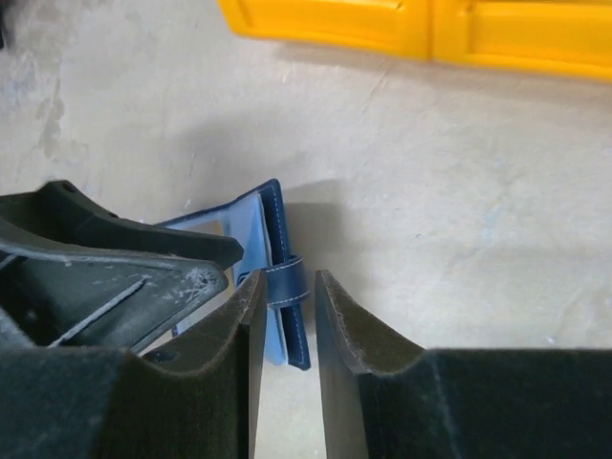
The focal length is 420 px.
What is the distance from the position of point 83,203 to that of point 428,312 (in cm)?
20.5

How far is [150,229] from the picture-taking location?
0.23 meters

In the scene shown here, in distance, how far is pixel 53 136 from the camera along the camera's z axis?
38.6 centimetres

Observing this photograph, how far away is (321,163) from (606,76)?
14.2 cm

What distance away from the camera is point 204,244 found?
23.3cm

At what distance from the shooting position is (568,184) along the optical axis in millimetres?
194

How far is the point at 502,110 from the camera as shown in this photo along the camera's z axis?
205 millimetres

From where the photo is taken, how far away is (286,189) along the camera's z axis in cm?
26.7

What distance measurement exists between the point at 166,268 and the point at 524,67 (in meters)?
0.17

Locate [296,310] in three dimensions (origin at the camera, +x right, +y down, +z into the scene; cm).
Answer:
(-0.5, 4.3, 22.0)

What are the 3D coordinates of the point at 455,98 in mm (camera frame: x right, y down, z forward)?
(76, -67, 215)

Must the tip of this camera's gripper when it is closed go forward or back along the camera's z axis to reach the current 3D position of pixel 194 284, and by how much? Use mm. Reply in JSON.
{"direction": "forward", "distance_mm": 30}

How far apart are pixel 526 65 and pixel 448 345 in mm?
142

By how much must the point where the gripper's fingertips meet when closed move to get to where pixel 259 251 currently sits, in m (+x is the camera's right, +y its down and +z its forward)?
(-0.020, -0.006, 0.076)

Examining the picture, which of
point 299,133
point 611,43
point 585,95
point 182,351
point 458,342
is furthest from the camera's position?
point 299,133

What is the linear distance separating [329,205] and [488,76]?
0.352 ft

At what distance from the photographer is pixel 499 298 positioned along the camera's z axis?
21.2 cm

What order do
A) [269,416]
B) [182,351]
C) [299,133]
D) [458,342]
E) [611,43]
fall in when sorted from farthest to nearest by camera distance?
[269,416]
[299,133]
[458,342]
[611,43]
[182,351]

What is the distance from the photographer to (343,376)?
84 mm

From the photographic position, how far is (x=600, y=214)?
0.19m

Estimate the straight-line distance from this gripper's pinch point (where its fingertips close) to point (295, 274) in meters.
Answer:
0.07

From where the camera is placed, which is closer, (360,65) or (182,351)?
(182,351)

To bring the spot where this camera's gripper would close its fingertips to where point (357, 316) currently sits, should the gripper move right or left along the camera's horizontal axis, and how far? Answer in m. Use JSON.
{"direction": "right", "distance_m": 0.018}

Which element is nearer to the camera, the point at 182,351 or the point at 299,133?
the point at 182,351

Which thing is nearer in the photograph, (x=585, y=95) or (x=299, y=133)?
(x=585, y=95)

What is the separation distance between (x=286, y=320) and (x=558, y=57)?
169mm

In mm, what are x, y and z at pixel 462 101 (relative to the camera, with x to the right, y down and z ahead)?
(79, -65, 213)
